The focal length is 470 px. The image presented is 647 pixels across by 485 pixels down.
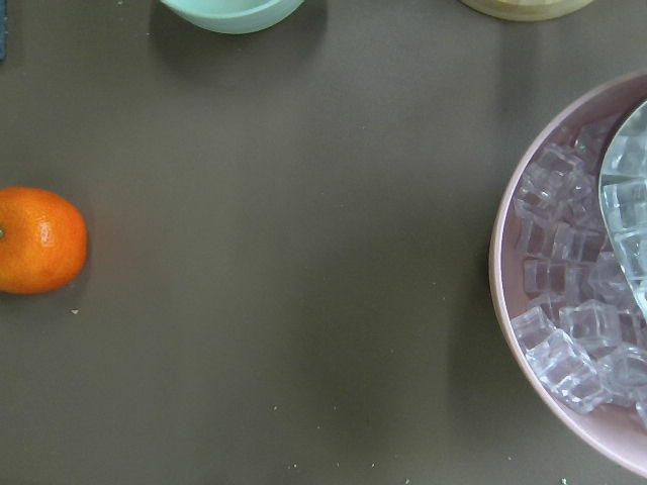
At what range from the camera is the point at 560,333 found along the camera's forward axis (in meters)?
0.247

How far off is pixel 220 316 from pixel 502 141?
235 millimetres

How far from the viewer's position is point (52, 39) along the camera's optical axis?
1.208ft

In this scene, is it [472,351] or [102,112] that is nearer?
[472,351]

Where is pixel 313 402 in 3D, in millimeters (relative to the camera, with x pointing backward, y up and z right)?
(-320, -111, -7)

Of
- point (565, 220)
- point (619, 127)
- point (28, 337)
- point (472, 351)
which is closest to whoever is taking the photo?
point (619, 127)

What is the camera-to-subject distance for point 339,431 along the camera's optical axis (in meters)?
0.316

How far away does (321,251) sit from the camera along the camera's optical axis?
0.332 metres

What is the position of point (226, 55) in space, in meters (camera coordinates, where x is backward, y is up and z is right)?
(-0.355, 0.141, -0.074)

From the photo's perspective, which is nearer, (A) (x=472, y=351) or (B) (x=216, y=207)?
(A) (x=472, y=351)

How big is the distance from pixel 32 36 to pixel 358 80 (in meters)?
0.262

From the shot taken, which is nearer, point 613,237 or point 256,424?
point 613,237

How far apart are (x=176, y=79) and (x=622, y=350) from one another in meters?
0.344

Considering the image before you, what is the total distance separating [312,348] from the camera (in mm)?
324

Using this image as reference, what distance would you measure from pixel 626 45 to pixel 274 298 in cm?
30.8

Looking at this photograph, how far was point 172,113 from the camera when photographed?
0.353m

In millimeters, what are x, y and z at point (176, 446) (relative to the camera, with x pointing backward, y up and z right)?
(-324, -143, -103)

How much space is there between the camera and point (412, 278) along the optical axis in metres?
0.324

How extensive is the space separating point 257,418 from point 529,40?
33.1 cm

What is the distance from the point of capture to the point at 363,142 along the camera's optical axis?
33.8cm

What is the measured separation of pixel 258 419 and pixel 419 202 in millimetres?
188

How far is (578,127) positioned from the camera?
0.250 m

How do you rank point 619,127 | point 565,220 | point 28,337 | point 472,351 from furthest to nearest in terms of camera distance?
point 28,337, point 472,351, point 565,220, point 619,127
